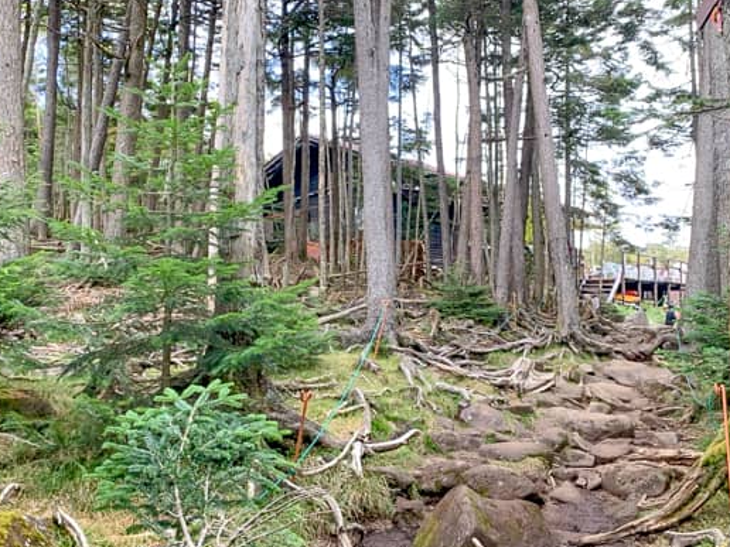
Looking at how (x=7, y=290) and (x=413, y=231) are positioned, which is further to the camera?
(x=413, y=231)

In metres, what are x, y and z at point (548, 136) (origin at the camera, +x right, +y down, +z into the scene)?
(3.60, -2.70, 11.60)

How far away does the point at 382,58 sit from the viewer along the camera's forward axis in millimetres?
10264

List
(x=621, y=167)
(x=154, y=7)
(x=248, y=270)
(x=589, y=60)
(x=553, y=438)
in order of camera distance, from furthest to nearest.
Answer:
(x=621, y=167), (x=589, y=60), (x=154, y=7), (x=553, y=438), (x=248, y=270)

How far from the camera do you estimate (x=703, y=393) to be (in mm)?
6565

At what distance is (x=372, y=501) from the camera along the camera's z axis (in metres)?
4.77

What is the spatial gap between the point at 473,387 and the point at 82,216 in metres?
9.57

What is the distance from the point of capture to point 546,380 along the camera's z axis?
8.92 m

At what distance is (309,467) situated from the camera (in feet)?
15.4

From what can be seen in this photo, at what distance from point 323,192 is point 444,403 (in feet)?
28.1

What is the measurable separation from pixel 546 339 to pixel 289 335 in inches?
326

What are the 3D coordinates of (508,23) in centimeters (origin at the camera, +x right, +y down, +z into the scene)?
(366, -639, 1503)

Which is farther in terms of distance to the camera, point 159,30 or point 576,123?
point 576,123

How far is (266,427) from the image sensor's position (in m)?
2.28

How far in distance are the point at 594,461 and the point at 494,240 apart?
11862 millimetres

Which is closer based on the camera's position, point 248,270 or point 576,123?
point 248,270

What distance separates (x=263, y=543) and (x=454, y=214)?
22.0m

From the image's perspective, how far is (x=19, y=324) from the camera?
3.94 meters

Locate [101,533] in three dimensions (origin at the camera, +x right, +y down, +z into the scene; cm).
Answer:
(-138, 136, 304)

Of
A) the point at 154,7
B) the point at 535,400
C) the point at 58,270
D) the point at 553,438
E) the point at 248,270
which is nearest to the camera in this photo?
the point at 58,270

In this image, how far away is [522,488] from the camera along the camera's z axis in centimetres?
498

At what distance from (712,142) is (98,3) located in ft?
41.5

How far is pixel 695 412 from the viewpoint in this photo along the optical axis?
7482mm
